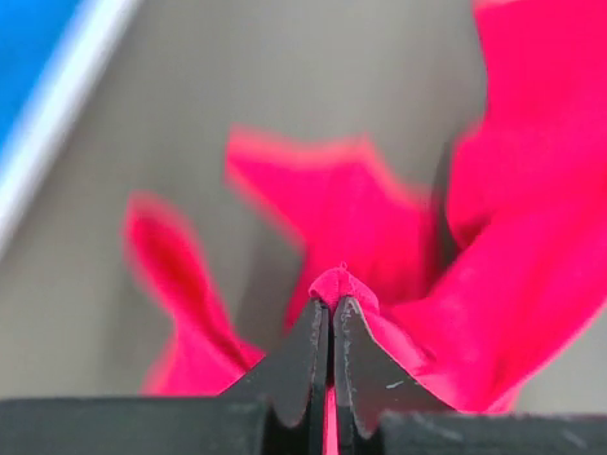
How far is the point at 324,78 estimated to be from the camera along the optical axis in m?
0.475

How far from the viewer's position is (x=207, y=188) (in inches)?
17.11

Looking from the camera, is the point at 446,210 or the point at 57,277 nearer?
the point at 57,277

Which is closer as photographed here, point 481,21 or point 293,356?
point 293,356

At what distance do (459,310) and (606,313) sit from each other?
0.702 ft

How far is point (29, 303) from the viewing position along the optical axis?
39.1 cm

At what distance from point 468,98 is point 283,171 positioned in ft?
0.683

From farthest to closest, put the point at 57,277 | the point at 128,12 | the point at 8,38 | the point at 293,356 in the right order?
the point at 128,12
the point at 57,277
the point at 8,38
the point at 293,356

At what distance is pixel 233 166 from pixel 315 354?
359mm

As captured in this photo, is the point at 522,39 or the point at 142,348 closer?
the point at 142,348

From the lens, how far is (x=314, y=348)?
0.329ft

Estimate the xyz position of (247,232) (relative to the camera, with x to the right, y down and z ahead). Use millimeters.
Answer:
(-47, 4, 435)

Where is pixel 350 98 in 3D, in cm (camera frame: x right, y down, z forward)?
(4.5, -12.0, 47.7)

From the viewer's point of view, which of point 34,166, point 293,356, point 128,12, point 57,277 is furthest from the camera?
point 128,12

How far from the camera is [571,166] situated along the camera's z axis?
17.07 inches

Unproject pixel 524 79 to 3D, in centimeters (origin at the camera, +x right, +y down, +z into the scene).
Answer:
(21.8, -14.5, 48.8)

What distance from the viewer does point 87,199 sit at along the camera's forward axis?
413mm

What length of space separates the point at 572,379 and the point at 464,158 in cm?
24.4

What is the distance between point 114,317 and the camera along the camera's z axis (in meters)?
0.402

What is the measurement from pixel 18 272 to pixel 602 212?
483 mm

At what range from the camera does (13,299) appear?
0.390 m

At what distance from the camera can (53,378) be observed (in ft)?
1.268

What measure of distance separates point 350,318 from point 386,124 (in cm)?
38.5
